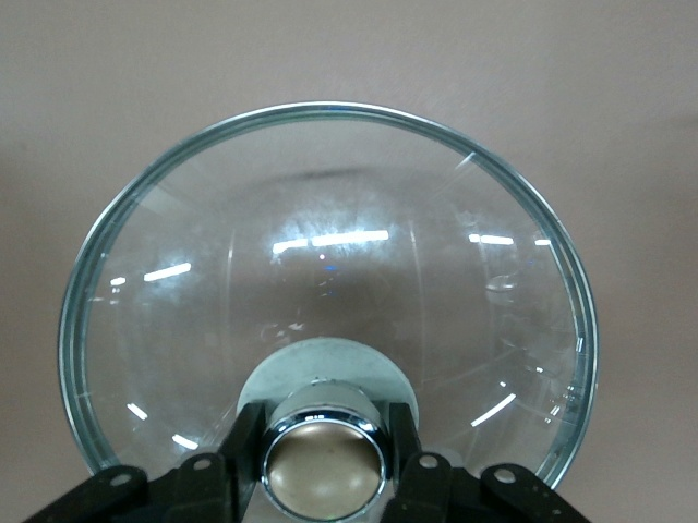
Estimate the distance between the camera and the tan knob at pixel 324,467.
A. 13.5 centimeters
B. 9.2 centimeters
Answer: A
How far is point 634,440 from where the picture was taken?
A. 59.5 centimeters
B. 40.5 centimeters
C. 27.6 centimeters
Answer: C
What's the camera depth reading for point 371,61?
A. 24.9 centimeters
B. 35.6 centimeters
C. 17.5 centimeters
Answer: A
